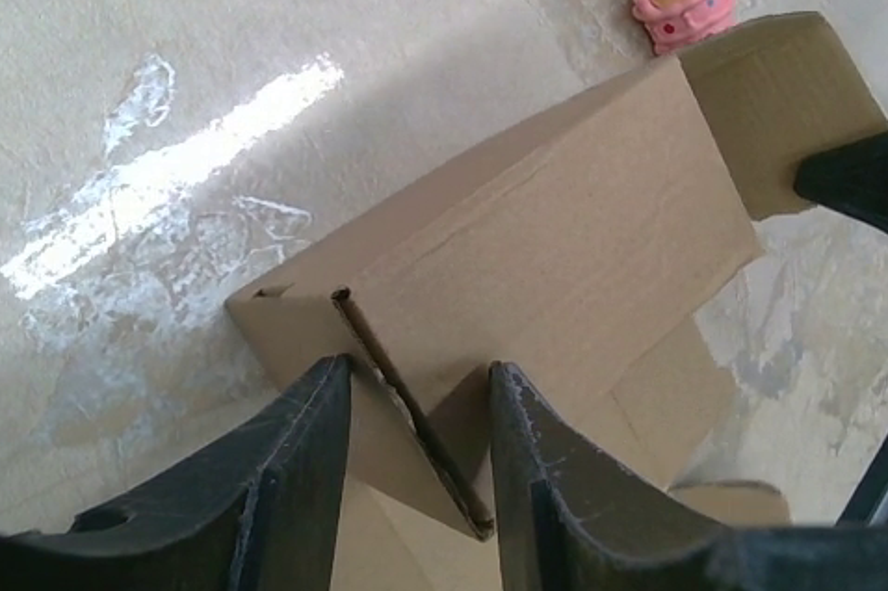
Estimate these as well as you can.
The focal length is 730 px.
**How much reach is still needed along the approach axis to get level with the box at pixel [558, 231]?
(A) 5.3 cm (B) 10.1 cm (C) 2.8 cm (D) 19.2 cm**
(C) 2.8 cm

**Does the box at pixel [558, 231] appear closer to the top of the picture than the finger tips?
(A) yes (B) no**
(A) yes

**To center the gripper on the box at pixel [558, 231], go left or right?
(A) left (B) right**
(B) right

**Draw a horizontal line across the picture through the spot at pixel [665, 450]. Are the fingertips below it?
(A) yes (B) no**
(B) no

